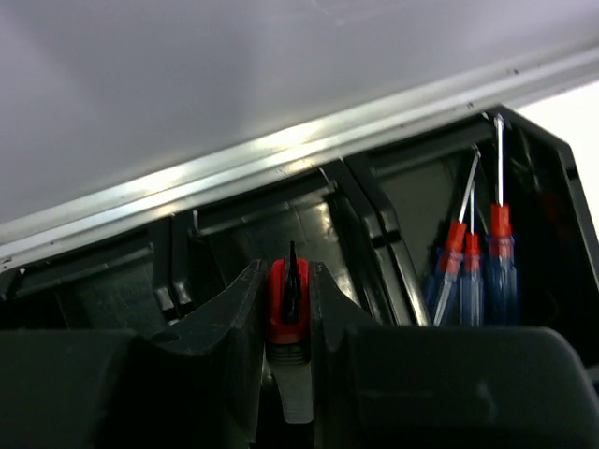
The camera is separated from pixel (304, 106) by 29.4cm.
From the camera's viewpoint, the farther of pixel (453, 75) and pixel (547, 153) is pixel (453, 75).
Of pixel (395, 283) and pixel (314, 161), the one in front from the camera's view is pixel (395, 283).
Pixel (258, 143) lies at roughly 29.6cm from the camera.
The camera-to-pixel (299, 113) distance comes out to 29.5cm.
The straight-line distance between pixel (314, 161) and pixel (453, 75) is 13.7cm.
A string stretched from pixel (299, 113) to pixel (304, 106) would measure 0.7cm.
